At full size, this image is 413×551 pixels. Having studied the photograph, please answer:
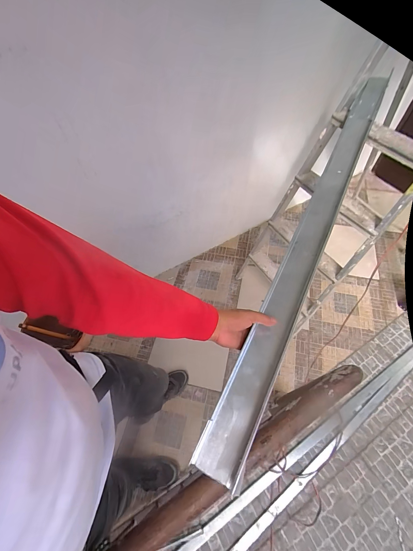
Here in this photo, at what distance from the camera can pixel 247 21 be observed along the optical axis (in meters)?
0.520

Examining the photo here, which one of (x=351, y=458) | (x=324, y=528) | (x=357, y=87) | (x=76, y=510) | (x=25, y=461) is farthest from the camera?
(x=351, y=458)

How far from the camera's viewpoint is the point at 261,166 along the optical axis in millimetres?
1432

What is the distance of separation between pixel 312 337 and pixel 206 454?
3.689 feet

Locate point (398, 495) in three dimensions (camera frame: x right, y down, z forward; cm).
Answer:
(78.1, 89.4, 103.4)

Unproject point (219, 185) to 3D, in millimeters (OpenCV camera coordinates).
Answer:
(75, -502, 1416)

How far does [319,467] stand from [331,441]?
0.393 ft

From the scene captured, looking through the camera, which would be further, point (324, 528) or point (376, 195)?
point (376, 195)

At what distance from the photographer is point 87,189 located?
115.7 centimetres

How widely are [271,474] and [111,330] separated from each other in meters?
1.120

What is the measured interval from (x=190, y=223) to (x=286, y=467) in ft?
4.009

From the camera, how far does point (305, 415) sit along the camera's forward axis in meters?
0.508

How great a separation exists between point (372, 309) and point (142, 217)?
1.387 m

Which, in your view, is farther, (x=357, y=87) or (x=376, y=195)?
(x=376, y=195)

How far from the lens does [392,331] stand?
4.581 feet

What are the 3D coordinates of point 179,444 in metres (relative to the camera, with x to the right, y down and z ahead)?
(-0.124, 0.769, 1.160)

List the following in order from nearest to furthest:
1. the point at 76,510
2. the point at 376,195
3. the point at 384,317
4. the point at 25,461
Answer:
the point at 25,461 → the point at 76,510 → the point at 384,317 → the point at 376,195

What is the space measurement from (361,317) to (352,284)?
223 millimetres

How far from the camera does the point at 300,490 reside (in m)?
1.053

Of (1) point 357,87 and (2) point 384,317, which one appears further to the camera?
(2) point 384,317

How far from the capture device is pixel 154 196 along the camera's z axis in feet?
3.972

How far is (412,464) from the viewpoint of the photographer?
3.569 ft

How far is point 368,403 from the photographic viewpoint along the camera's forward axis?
1.202 meters
